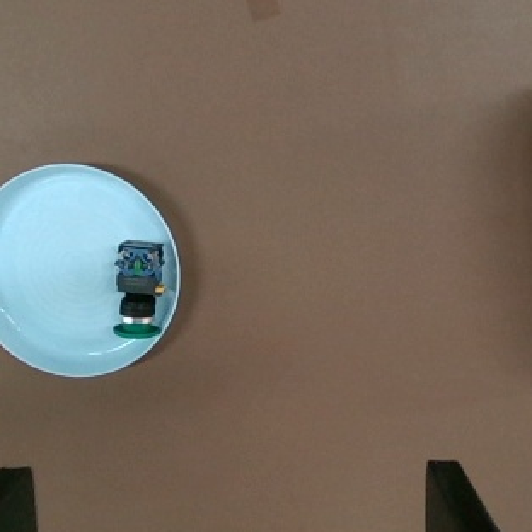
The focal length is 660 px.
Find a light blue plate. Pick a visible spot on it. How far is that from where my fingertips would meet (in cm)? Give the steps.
Where the fingertips would meet: pixel (235, 475), depth ≈ 16.4 cm
Light blue plate: pixel (45, 236), depth ≈ 57.1 cm
Ahead = object depth − fingertip depth = 57.1 − 16.4 = 40.7 cm
Right of the fingertips ≈ -19.0 cm
Down from the fingertips ≈ -5.3 cm
Total distance = √(ahead² + right² + down²) = √(40.7² + (-19.0)² + (-5.3)²) = 45.2 cm
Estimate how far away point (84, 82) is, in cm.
55.0
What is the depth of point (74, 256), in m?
0.572
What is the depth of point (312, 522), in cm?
60.0
